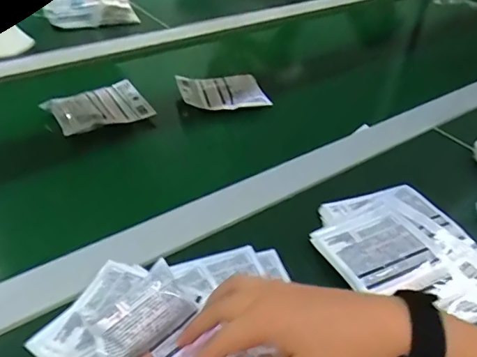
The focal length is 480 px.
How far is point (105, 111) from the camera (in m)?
0.681
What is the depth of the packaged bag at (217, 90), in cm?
74.3
